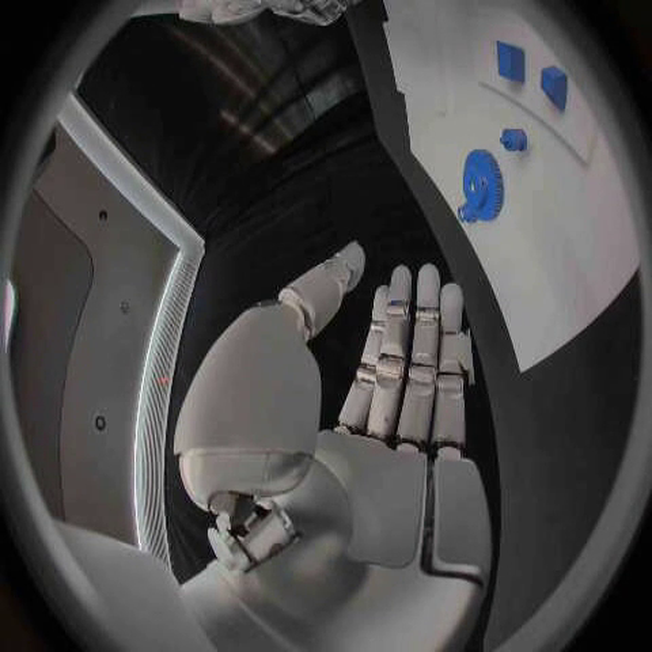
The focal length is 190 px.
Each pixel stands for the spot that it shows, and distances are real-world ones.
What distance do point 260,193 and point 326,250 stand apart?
0.899 metres

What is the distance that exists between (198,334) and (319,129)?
4.541ft

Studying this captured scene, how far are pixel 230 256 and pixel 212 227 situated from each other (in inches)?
24.55

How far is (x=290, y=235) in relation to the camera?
0.938 meters

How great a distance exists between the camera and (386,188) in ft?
2.513

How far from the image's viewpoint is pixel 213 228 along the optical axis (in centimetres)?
147.7

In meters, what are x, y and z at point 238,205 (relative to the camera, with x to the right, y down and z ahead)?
(-0.758, -0.831, 1.342)

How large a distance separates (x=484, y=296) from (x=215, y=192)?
1814 millimetres

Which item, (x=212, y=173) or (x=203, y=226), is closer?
(x=212, y=173)

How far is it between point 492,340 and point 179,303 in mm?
1799

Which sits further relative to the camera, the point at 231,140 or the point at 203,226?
the point at 203,226

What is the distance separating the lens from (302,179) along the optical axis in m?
1.079

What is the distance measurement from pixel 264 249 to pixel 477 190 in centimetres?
105.4

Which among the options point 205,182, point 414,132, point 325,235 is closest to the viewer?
point 414,132

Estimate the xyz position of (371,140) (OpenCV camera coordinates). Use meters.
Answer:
(0.286, -0.961, 0.933)

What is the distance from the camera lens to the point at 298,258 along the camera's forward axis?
856 mm

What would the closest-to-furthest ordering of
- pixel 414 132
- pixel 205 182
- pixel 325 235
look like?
pixel 414 132 < pixel 325 235 < pixel 205 182

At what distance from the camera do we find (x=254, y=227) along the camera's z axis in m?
1.140

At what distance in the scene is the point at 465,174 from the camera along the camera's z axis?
0.130 meters

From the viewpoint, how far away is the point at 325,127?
95.3cm

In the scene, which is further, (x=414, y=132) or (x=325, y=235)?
(x=325, y=235)

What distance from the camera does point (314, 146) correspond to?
1.058 m

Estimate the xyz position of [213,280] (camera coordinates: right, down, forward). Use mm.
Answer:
(-830, -274, 1190)
